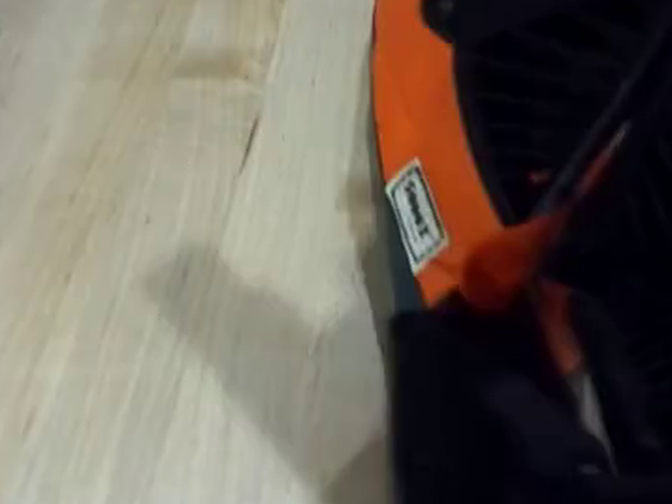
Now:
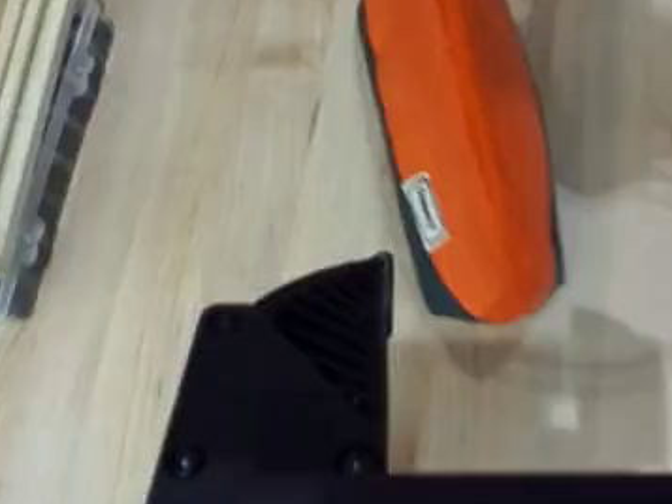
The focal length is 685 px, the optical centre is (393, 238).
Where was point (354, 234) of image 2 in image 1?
[296, 285]
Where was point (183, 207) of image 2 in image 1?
[61, 245]
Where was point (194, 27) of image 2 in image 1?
[103, 32]
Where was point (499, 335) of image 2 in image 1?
hidden
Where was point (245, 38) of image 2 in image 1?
[167, 46]
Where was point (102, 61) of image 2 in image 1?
out of view
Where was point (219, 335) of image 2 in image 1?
on the gripper
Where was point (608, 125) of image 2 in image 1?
hidden
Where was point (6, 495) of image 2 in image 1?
out of view
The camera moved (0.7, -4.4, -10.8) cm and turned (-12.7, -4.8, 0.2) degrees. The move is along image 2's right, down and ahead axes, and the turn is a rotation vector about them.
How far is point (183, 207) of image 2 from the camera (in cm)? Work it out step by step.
Match in image 1: (61, 245)
Lens distortion: small
With the camera's turn undone = (61, 245) rotated by (12.7, 4.8, -0.2) degrees = (123, 95)
Disparity in y = 95 - 207 = -112 px
Pixels from centre = 95 - 238 = -143 px
Depth = (focal length * move down - pixels from centre * move ahead) / disparity = (685 * (-4.4) - (-143) * (-10.8)) / (-112) = (-3014 - 1544.4) / (-112) = -4558.4 / (-112) = 40.7 cm
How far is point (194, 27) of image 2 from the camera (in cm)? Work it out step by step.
Match in image 1: (103, 32)
Lens distortion: small
With the camera's turn undone = (103, 32) rotated by (12.7, 4.8, -0.2) degrees = (143, -137)
Disparity in y = -137 - 27 = -164 px
Pixels from centre = -137 - 238 = -375 px
Depth = (focal length * move down - pixels from centre * move ahead) / disparity = (685 * (-4.4) - (-375) * (-10.8)) / (-164) = (-3014 - 4050) / (-164) = -7064 / (-164) = 43.1 cm
